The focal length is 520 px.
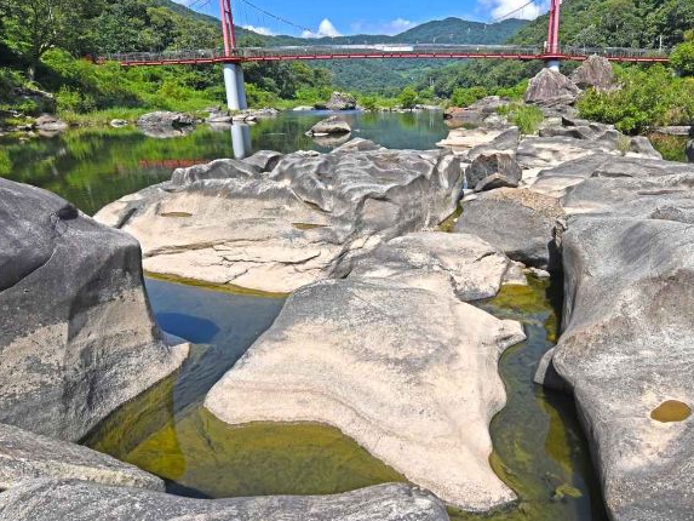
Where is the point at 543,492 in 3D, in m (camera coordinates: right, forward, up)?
(1.64, 4.17, -1.92)

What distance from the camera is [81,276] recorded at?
5.33 m

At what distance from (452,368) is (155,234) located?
7.07 m

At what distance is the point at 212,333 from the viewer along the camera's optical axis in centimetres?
739

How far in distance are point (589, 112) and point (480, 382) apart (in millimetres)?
33740

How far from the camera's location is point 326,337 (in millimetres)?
5696

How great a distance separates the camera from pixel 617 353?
456 cm

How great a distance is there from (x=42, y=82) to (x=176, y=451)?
54.4m

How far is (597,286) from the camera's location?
17.4ft

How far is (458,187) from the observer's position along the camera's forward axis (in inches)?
532

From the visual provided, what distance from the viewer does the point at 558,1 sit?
65133 millimetres

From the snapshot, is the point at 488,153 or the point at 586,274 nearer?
the point at 586,274

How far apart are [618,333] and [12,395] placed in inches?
209

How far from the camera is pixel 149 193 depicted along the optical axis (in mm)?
12311

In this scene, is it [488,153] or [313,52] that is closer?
[488,153]

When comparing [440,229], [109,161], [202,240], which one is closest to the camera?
[202,240]

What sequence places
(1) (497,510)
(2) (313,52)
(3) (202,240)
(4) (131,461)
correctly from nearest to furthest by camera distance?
(1) (497,510), (4) (131,461), (3) (202,240), (2) (313,52)

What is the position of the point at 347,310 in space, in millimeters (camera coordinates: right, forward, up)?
(32, 5992, -567)

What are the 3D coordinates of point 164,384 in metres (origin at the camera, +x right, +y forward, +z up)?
(-1.96, 6.10, -1.36)

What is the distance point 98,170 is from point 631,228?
21.7 m

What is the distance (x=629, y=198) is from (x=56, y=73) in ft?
180

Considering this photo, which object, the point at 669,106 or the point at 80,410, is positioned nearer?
the point at 80,410

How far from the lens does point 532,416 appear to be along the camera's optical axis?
513 cm
